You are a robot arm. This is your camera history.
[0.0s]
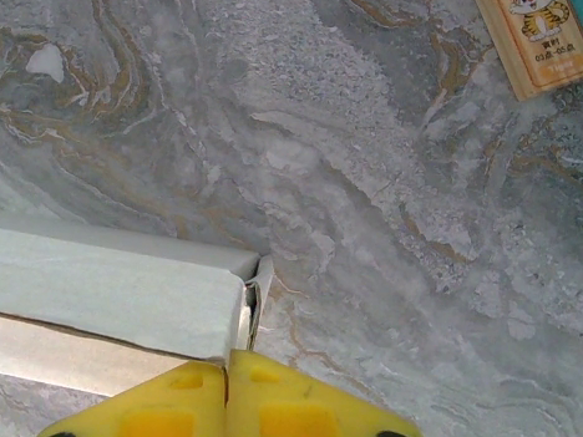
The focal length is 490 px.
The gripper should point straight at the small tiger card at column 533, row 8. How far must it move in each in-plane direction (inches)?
5.3 inches to the right; 2.2 inches up
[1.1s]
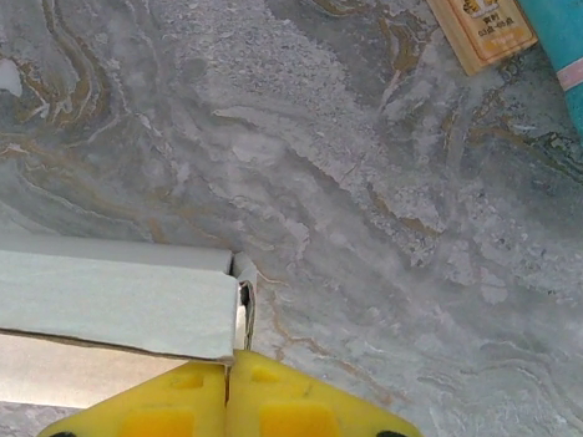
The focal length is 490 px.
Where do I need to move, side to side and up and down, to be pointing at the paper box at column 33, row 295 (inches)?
1.6 inches to the left; 0.3 inches up
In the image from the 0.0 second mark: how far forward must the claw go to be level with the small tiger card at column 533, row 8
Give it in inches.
6.0 inches
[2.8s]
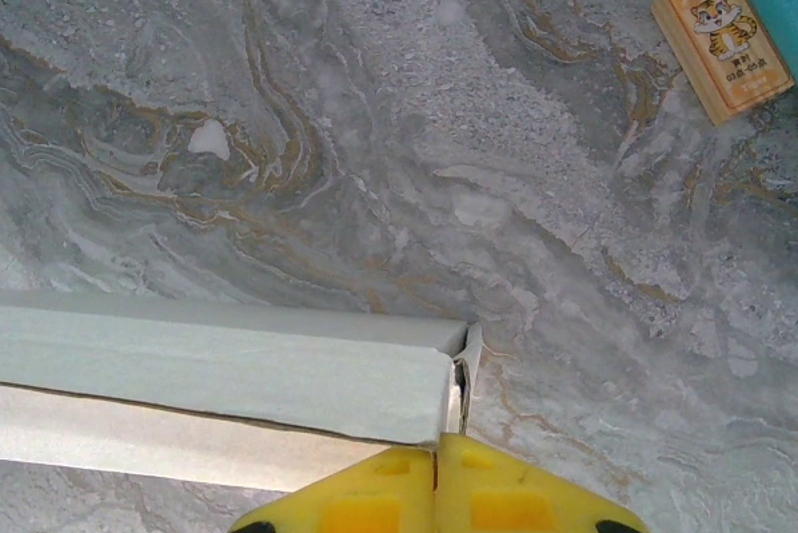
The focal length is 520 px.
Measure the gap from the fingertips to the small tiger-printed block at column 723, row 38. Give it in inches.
8.2 inches
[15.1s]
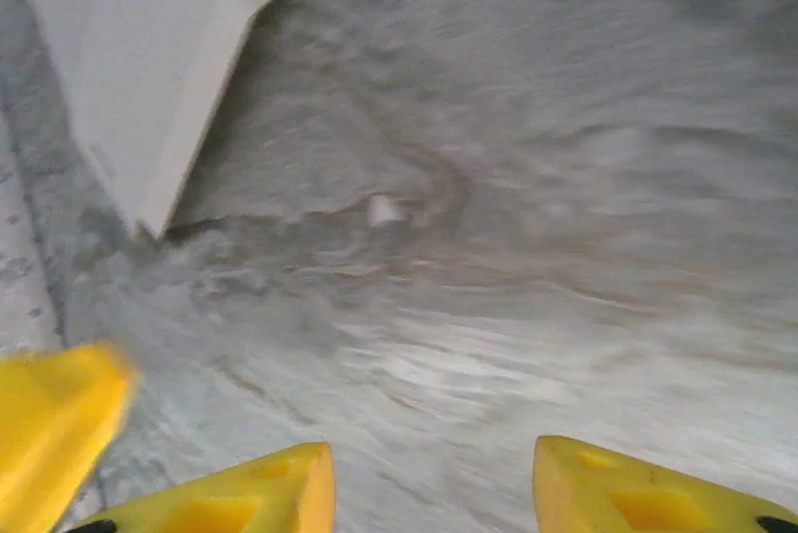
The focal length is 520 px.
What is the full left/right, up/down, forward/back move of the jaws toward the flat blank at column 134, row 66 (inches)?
8.4 inches to the left; 1.8 inches up; 13.1 inches forward
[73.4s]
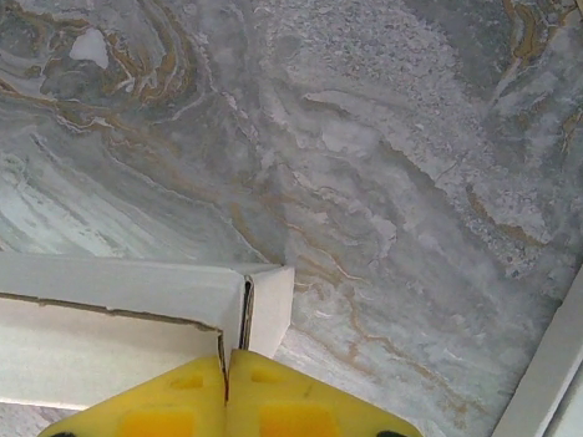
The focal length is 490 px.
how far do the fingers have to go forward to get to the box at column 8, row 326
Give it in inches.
0.5 inches
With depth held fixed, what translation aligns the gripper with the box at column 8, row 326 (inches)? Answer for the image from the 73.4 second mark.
1.8 inches to the left; 0.1 inches up
